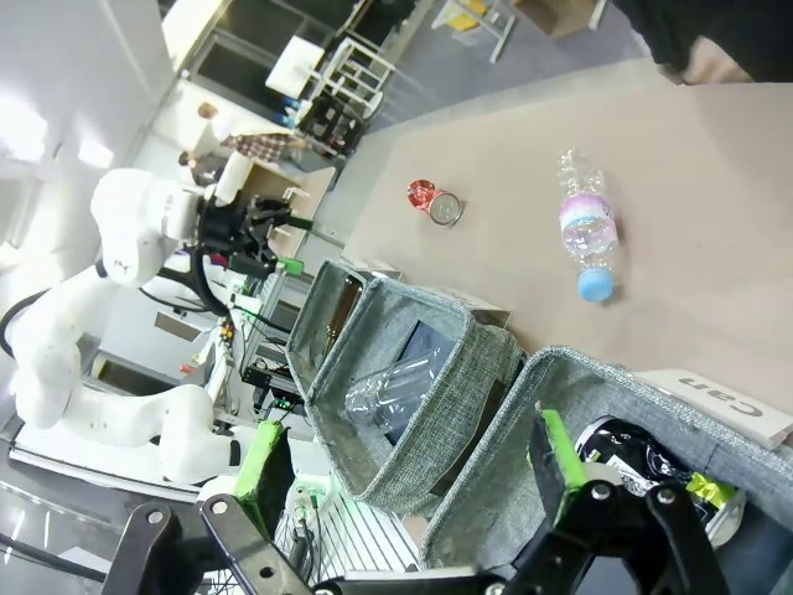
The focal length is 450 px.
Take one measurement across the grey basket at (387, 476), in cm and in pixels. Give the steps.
Actual span ≈ 22.7 cm
Edge pixels: (348, 493), (457, 301)
Apparent span = √((457 - 348)² + (493 - 301)²) = 221 px
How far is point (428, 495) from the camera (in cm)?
41.5
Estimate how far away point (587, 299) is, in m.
0.380
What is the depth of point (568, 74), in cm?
222.7
